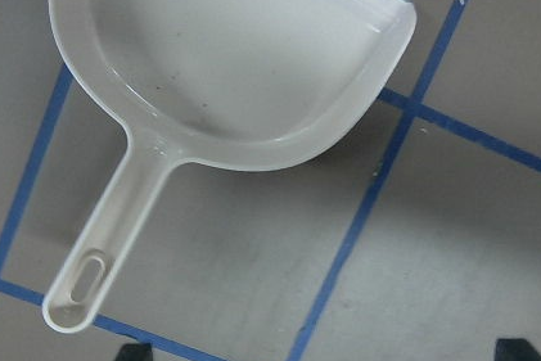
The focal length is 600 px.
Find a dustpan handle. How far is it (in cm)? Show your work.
Location: (80, 288)
Opposite edges: (58, 329), (159, 141)
Size in the image = √((159 - 58)² + (329 - 141)²) = 213 px
True size ≈ 12.8 cm
Distance = focal length · true size / size in the image = 600 · 12.8 / 213 = 36.1 cm
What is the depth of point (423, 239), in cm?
46.6
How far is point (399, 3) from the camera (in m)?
0.43
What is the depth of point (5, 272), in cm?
44.4
